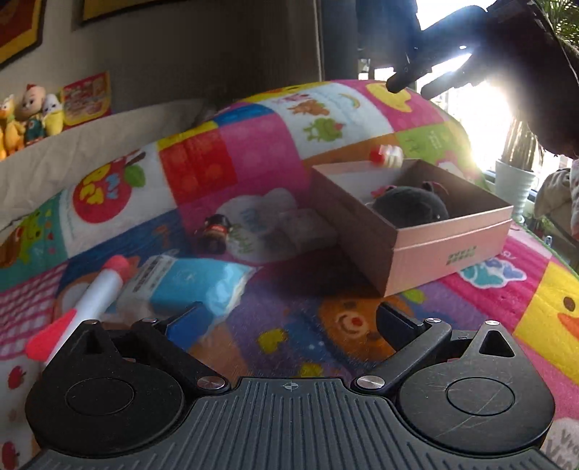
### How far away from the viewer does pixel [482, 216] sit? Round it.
9 inches

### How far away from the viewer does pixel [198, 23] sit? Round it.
34 inches

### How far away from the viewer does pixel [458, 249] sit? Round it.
9 inches

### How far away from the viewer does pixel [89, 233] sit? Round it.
13 inches

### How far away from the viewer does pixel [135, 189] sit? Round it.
14 inches

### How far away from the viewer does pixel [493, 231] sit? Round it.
10 inches

